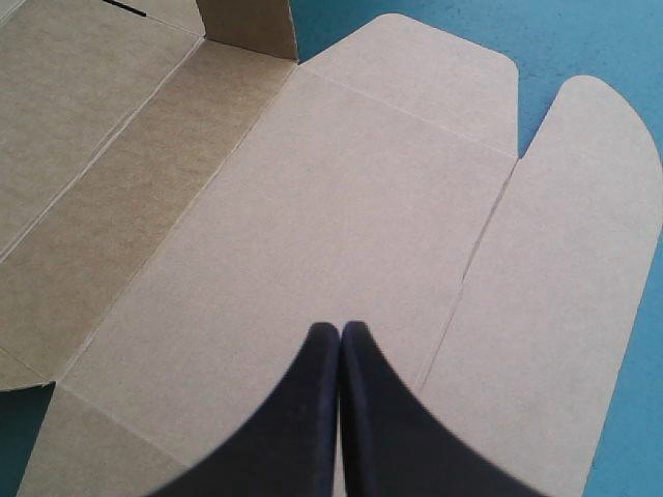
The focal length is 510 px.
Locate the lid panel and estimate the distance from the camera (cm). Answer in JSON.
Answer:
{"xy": [311, 196], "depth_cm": 36.3}

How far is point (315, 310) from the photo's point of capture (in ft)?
1.060

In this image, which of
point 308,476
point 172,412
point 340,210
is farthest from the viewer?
point 340,210

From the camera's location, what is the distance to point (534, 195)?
0.360m

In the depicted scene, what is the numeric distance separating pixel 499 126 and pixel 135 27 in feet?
1.041

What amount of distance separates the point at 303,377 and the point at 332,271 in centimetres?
24.3

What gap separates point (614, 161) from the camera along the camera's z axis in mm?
371

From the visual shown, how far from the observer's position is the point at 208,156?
38.1 cm

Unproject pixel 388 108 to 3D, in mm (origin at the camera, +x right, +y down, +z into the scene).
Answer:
(46, -91, 400)

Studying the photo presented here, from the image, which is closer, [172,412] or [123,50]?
[172,412]

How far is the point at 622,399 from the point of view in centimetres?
29.6

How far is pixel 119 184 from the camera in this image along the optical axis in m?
0.370

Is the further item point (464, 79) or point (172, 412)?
point (464, 79)

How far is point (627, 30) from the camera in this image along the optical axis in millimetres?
431

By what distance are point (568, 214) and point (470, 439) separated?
16.5 cm

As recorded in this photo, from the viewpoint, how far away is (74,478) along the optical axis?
280 millimetres

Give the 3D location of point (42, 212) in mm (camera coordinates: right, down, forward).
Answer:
(-200, -8, 360)

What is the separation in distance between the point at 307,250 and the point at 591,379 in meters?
0.188
